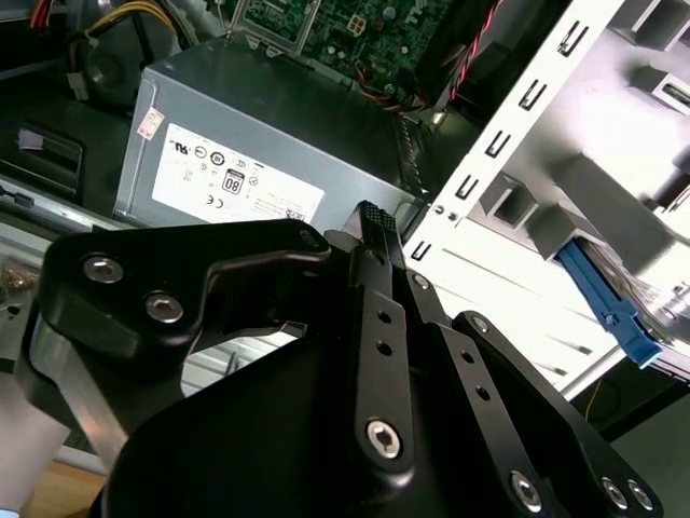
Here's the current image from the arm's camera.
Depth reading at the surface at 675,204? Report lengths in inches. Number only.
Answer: 13.9
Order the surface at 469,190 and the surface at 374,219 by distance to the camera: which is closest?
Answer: surface at 374,219
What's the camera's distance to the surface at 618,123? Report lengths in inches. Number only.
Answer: 13.0
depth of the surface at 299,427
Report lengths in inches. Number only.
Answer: 2.7
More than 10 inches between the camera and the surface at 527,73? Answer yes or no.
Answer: no
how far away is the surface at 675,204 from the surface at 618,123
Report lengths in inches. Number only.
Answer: 3.5
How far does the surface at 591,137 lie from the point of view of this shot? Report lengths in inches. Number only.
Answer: 13.3
